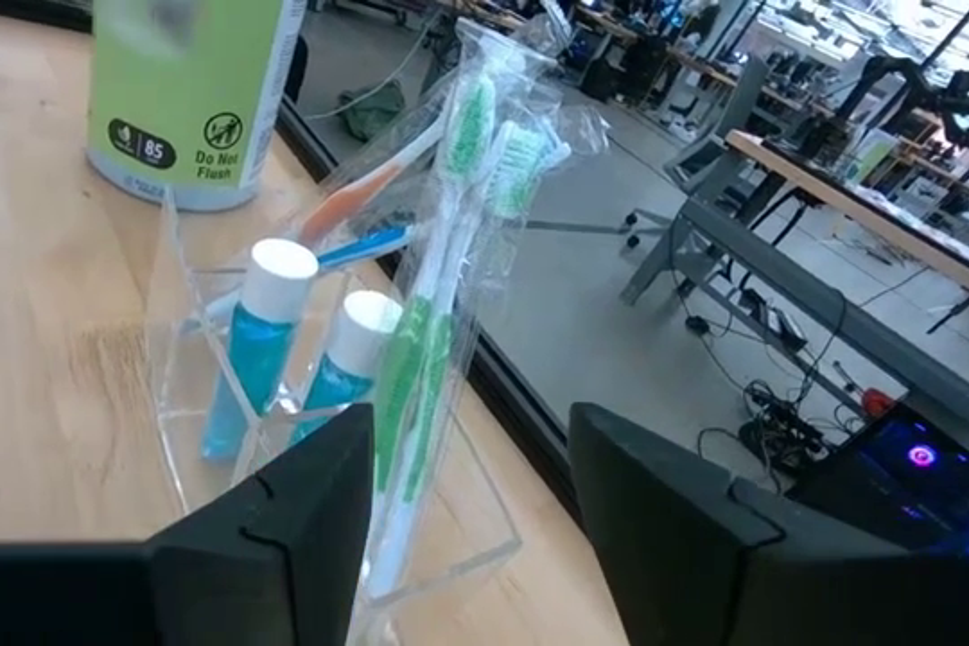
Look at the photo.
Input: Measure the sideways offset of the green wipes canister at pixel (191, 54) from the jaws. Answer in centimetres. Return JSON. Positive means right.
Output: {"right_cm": -12.8}
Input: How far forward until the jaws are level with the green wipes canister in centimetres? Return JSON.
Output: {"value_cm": 23.3}
